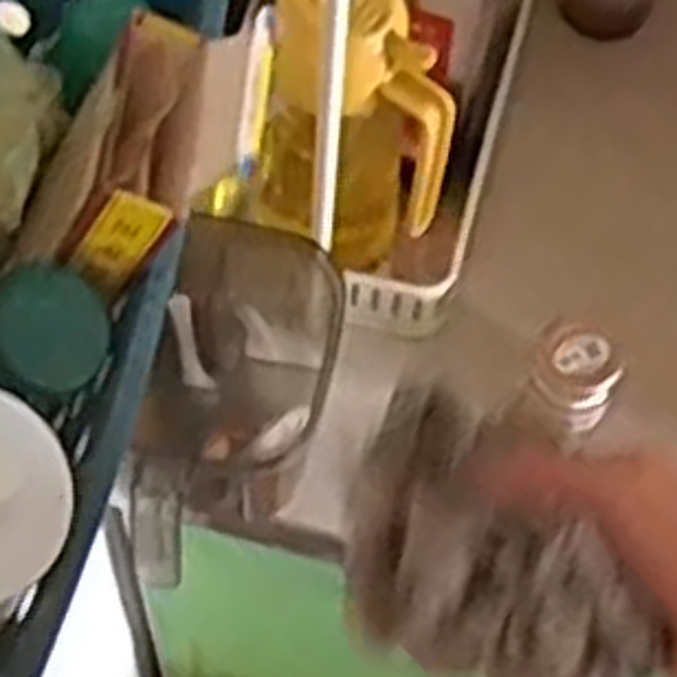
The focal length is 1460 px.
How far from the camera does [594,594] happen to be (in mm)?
460

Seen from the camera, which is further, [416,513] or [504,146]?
[504,146]

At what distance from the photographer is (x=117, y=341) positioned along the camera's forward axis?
0.398 metres

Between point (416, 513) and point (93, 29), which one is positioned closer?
point (93, 29)

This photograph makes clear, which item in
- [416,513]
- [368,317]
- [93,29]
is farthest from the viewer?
[368,317]

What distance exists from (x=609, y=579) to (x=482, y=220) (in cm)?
38.6

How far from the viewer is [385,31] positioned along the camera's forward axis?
26.96 inches

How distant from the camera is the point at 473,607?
0.476 metres

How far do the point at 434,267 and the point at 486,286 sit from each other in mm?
30

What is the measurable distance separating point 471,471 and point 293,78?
0.271 m

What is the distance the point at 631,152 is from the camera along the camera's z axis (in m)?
0.868

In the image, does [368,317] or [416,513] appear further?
[368,317]

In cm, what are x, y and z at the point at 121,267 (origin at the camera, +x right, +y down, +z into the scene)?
(-5.9, -1.9, 40.0)

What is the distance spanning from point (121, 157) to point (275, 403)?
364 millimetres

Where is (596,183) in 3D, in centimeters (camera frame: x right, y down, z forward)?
(14.4, -8.5, 85.7)

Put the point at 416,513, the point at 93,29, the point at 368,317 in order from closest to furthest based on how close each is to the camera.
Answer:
the point at 93,29
the point at 416,513
the point at 368,317

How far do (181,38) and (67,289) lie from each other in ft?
0.249

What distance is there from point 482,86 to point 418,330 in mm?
145

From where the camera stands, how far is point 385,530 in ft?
1.627

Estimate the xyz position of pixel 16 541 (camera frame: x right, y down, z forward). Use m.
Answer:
(-0.079, 0.049, 0.349)

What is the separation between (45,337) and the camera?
37.9cm

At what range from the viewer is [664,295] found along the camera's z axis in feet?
2.715

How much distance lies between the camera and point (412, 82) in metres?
0.695
